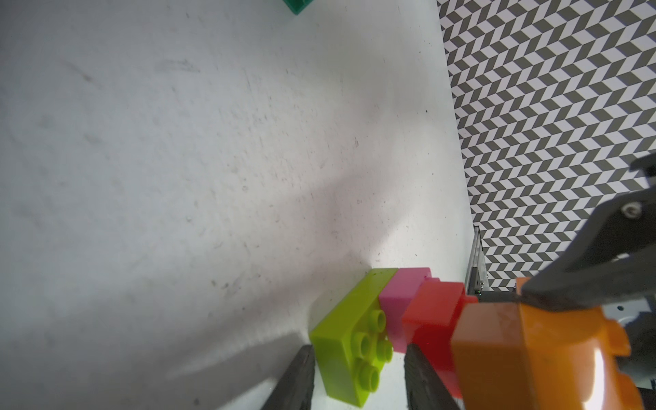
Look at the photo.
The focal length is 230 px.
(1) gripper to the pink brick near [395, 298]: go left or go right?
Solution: The pink brick near [395, 298]? right.
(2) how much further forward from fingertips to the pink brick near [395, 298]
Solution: About 2.3 centimeters.
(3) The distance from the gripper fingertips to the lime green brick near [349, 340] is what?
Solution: About 0.4 centimeters from the lime green brick near [349, 340].
